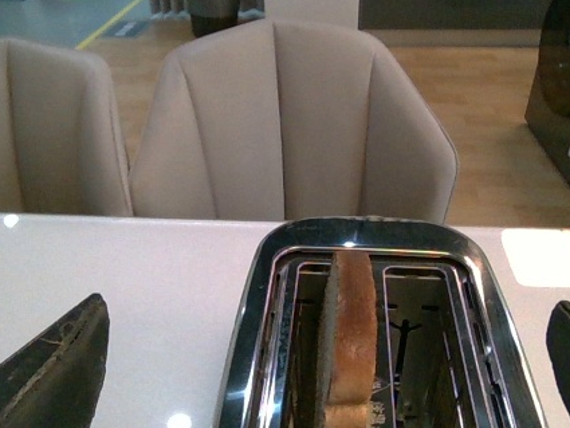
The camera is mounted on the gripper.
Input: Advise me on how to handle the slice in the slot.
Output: Grip it gently and lift straight up.
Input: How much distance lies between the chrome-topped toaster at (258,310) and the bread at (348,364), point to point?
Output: 9.3 centimeters
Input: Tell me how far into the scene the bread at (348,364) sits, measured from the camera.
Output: 22.6 centimeters
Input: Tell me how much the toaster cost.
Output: I can't tell the toaster's price from this photo.
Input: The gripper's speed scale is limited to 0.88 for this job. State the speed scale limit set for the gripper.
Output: The gripper's speed scale limit is 0.88.
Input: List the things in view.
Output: I can see a toaster with a slice of bread in it, a white table, beige chairs, a wooden floor and dark gripper fingers at the edges.
